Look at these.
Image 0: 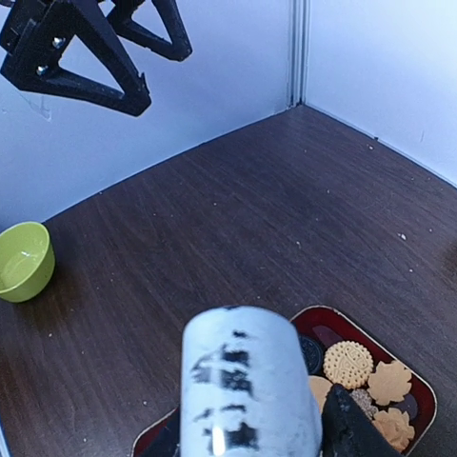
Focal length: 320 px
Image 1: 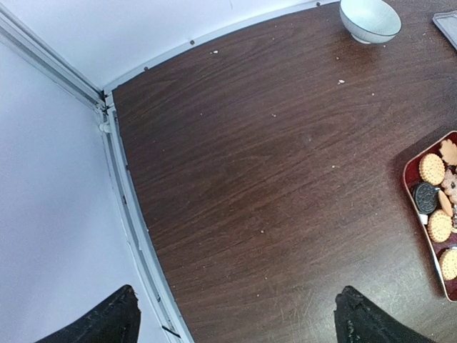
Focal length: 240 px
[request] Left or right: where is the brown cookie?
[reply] Right
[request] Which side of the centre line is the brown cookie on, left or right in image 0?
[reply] Right
